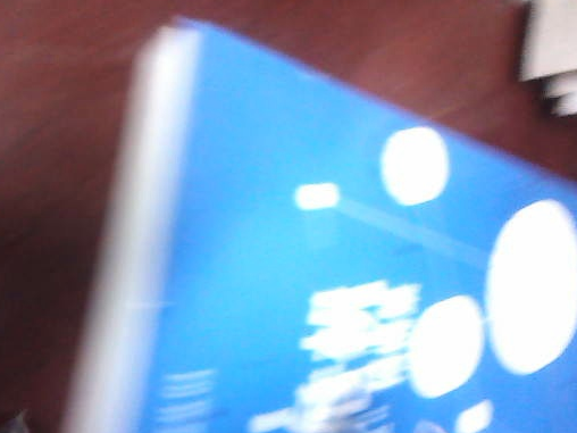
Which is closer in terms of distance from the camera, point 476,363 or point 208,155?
point 208,155

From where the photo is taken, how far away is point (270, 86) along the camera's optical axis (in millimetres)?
137

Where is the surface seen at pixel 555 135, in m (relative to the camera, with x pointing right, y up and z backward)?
(0.114, 0.034, -0.227)

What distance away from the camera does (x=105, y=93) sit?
11.0 cm

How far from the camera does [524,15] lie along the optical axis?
0.214 m

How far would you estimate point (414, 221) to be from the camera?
0.174 meters

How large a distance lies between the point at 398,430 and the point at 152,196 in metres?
0.107

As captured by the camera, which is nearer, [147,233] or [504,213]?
[147,233]

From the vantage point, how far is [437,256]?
17.9cm

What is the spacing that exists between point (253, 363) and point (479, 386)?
0.098 m

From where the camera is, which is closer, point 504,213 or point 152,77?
point 152,77

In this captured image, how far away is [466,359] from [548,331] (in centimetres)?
5.5

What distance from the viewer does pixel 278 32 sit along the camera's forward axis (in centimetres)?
13.9

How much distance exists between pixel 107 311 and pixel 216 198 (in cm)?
3.9

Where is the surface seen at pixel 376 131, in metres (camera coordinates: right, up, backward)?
(0.027, 0.026, -0.162)

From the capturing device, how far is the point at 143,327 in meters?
0.118

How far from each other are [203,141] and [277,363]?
0.062 m

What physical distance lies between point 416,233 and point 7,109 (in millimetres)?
126

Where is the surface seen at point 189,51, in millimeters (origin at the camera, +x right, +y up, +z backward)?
(-24, 39, -123)

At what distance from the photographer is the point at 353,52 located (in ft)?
0.508

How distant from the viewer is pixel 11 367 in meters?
0.098
